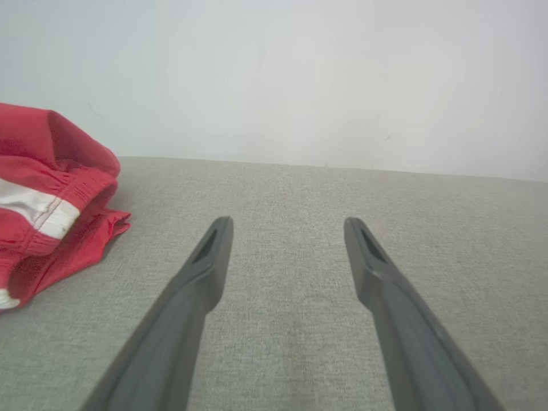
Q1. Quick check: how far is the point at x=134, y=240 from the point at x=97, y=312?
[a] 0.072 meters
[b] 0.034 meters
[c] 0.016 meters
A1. a

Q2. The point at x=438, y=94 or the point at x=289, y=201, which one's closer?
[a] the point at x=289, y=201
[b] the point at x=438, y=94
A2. a

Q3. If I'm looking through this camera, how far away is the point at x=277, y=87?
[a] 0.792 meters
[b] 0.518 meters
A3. b

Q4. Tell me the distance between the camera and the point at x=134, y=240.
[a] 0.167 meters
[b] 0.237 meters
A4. b

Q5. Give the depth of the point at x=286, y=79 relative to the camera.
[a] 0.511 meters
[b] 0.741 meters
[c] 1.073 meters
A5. a

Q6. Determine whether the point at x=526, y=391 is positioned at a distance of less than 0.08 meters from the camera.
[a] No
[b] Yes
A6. a

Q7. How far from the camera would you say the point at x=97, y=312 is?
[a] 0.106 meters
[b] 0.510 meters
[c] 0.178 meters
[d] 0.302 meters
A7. c

